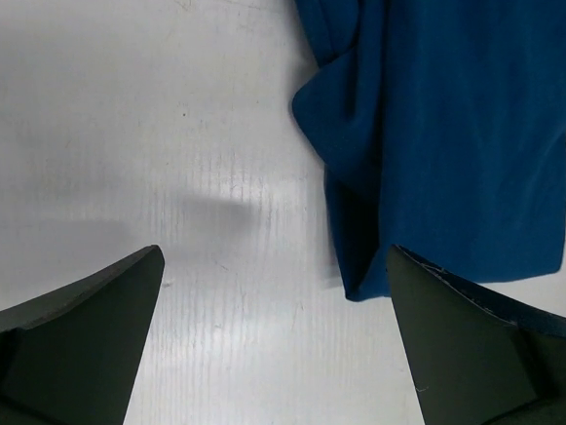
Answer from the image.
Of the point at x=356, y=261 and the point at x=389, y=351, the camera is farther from the point at x=389, y=351.
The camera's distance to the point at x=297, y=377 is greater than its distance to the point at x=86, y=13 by 0.063 m.
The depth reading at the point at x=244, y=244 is 0.215 m.
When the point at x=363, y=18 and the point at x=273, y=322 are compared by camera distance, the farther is the point at x=273, y=322.
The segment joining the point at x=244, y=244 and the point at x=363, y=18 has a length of 0.131 m.
